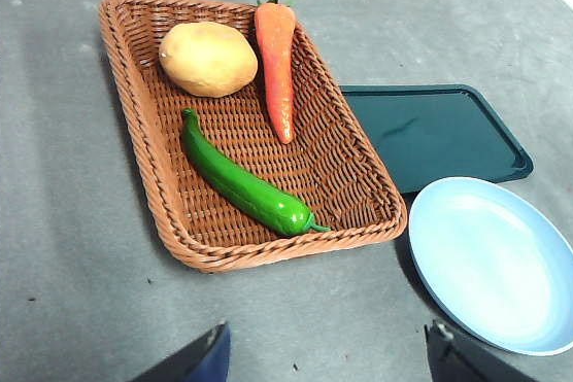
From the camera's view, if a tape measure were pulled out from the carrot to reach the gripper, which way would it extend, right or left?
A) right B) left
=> A)
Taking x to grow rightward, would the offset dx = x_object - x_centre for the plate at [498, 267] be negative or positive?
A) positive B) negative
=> A)
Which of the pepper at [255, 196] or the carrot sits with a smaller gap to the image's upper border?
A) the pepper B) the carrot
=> B)
